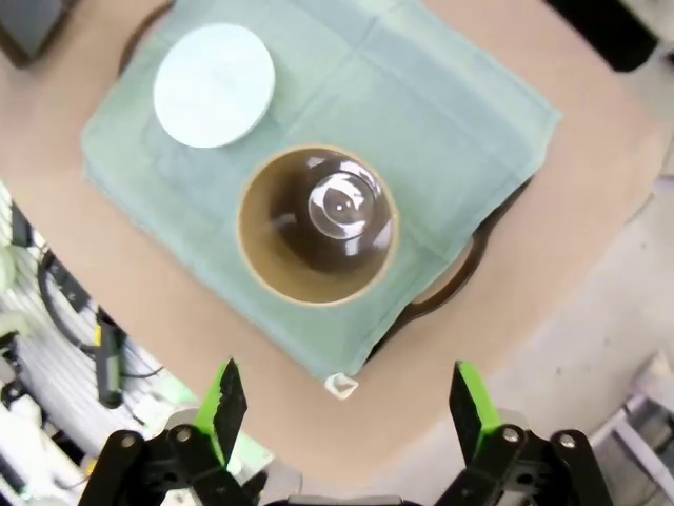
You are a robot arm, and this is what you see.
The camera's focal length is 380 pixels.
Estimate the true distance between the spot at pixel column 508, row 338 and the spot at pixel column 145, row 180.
0.411 m.
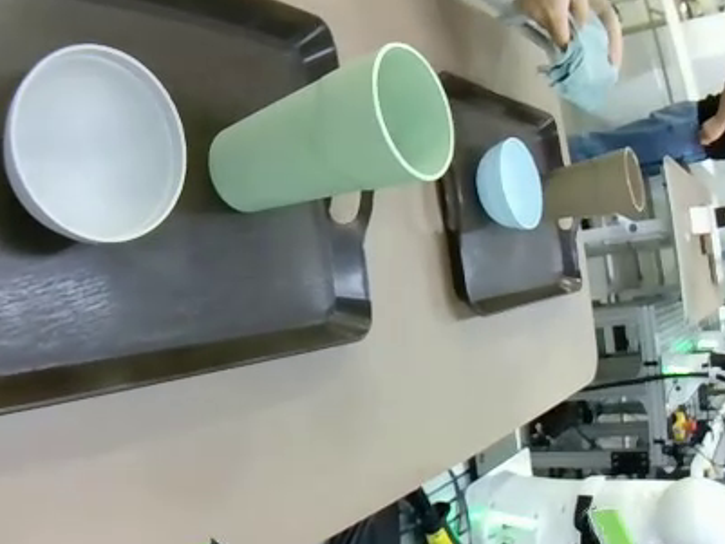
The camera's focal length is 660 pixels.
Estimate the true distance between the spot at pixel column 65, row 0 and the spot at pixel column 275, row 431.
0.385 m.
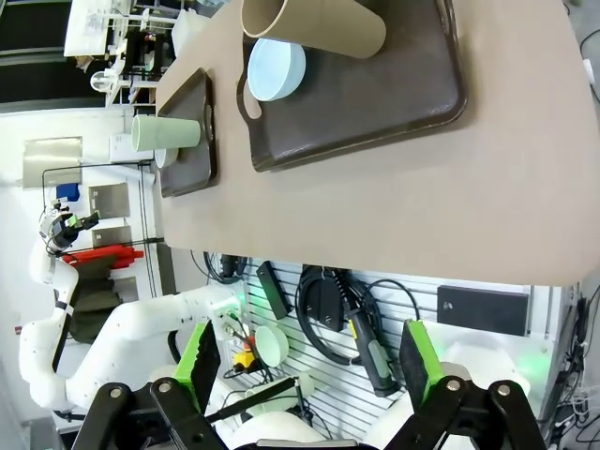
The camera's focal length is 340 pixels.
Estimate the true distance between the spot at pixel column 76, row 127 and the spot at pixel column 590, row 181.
4.451 m.
